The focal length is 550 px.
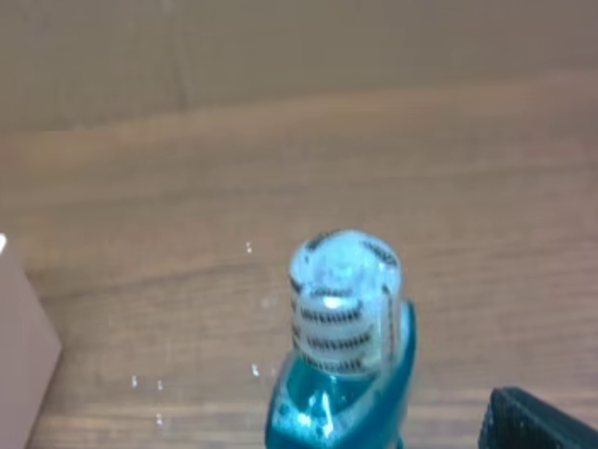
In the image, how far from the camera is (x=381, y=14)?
0.551m

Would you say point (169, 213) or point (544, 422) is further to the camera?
point (169, 213)

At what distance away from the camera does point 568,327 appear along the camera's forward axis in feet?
1.160

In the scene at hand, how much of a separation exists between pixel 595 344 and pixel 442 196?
15.4 cm

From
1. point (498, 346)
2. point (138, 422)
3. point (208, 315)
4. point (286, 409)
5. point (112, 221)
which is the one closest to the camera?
point (286, 409)

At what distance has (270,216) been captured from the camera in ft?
1.470

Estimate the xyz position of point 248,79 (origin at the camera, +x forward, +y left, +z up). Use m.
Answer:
(0.583, 0.054, 0.154)

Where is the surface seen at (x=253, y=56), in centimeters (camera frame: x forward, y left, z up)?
(56.7, 4.7, 17.3)

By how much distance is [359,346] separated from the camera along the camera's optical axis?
161mm

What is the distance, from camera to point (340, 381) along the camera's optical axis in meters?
0.167

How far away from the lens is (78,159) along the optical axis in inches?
21.12

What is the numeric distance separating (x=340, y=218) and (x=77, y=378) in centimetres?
22.7

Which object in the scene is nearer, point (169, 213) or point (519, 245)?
point (519, 245)

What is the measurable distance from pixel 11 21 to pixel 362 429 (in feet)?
1.760

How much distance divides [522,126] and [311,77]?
20.6 cm

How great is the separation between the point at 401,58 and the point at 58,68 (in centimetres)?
35.9

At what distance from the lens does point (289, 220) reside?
1.453 feet

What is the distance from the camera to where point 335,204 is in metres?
0.454

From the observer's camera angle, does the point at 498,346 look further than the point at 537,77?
No

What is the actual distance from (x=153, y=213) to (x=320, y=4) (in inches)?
10.28

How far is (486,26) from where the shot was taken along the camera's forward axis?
22.38 inches

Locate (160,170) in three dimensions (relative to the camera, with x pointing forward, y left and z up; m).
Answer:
(0.509, 0.131, 0.051)

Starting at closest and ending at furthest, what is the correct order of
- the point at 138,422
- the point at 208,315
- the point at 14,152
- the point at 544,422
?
the point at 544,422
the point at 138,422
the point at 208,315
the point at 14,152
